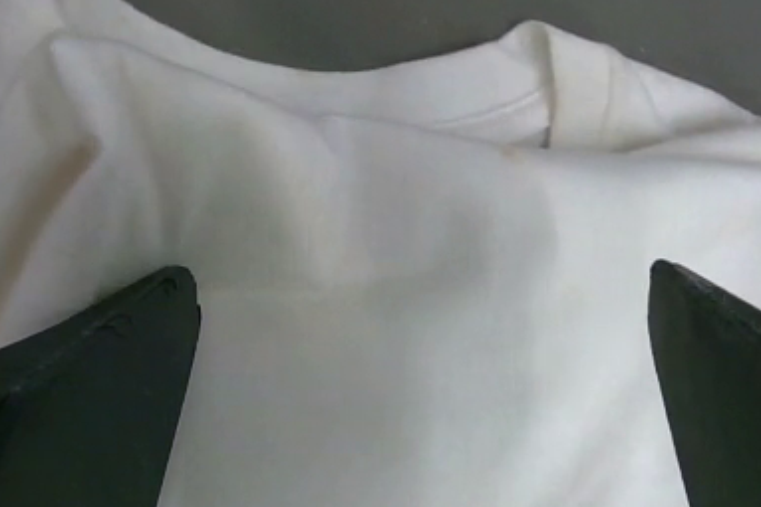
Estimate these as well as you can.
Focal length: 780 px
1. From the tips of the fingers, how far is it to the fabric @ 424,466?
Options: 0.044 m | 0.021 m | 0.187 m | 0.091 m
0.044 m
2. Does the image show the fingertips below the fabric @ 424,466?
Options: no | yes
no
